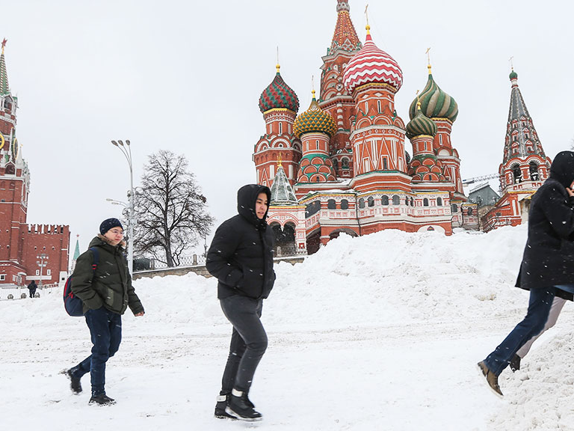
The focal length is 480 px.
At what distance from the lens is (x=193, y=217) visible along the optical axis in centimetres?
3426

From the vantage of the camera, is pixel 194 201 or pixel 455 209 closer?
pixel 194 201

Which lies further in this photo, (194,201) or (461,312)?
(194,201)

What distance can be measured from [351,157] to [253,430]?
38207 mm

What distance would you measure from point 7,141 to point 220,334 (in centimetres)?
6224

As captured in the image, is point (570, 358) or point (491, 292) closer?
point (570, 358)

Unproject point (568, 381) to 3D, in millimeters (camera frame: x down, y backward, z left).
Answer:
(1216, -3375, -2066)

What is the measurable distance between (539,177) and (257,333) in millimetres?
42517

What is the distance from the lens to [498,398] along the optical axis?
3.48 metres

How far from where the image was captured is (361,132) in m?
35.6

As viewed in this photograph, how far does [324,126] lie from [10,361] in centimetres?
3377

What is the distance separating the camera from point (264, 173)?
1614 inches

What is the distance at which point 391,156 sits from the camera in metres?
35.1

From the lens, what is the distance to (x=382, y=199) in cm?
3383

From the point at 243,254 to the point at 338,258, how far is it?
566 inches

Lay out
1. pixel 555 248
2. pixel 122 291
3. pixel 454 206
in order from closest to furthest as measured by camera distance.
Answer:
pixel 555 248, pixel 122 291, pixel 454 206

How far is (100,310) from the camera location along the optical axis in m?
4.30

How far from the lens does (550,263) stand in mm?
3341

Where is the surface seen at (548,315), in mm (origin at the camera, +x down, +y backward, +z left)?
(752, -3471, -1968)

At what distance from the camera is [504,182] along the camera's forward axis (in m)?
41.7

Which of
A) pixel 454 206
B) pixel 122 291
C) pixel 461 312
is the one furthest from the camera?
pixel 454 206

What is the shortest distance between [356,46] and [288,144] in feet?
41.3

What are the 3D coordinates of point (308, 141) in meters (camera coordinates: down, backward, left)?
(-6.01, -38.75, -1.76)
